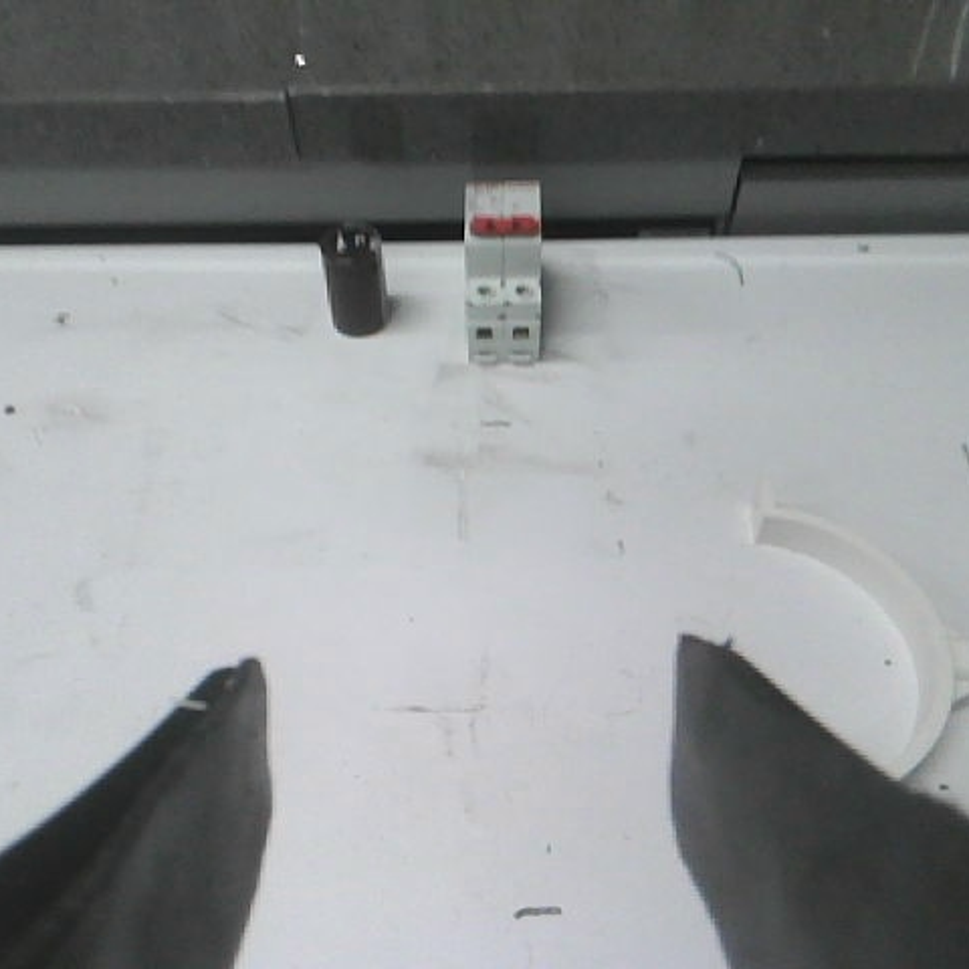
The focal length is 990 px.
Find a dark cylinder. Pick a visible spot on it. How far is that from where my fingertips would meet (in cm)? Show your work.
Where the fingertips would meet: at (483, 734), depth: about 11.7 cm
Dark cylinder: at (350, 247), depth: about 47.0 cm
Forward = object depth - fingertip depth = 47.0 - 11.7 = 35.3 cm
Right of the fingertips: about -5.4 cm
Down from the fingertips: about -13.3 cm
Straight-line distance = sqrt(forward^2 + right^2 + down^2) = sqrt(35.3^2 + (-5.4)^2 + (-13.3)^2) = 38.1 cm
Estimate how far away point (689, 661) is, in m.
0.109
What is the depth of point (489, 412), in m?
0.470
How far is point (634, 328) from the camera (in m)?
0.501
